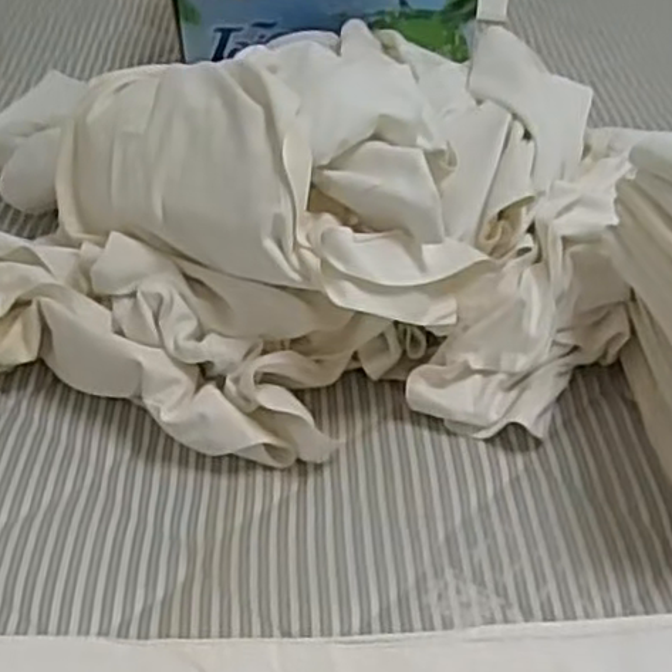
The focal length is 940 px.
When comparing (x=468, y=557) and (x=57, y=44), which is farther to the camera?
(x=57, y=44)

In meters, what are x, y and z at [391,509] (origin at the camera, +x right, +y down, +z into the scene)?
(0.036, 0.113, 0.626)

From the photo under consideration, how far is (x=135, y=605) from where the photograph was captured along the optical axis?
57.9 centimetres

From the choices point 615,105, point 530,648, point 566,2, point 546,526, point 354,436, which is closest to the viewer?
point 530,648

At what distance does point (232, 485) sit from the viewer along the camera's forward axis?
0.647 metres

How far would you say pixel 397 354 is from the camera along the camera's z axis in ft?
2.257

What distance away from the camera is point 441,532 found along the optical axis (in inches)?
24.07

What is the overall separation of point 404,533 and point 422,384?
10.9cm

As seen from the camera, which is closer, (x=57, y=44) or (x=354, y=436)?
(x=354, y=436)

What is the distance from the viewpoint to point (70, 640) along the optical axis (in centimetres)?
55.6

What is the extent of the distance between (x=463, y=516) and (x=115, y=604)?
0.735ft

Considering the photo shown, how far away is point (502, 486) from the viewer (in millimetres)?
634

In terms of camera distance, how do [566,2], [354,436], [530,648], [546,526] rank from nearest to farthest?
[530,648] < [546,526] < [354,436] < [566,2]

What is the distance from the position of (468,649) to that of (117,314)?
32.5 cm

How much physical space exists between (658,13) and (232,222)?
89.5 centimetres

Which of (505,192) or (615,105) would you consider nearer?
(505,192)

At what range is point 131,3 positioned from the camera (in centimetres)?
126.5

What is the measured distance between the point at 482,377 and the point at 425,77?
0.276 m

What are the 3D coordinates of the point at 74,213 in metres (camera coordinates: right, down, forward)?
(-0.207, -0.097, 0.734)

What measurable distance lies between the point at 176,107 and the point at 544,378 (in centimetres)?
32.8

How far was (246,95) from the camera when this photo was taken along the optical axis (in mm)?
631

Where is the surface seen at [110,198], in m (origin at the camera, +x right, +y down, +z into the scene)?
(-0.167, -0.102, 0.684)

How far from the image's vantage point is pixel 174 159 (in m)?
0.657
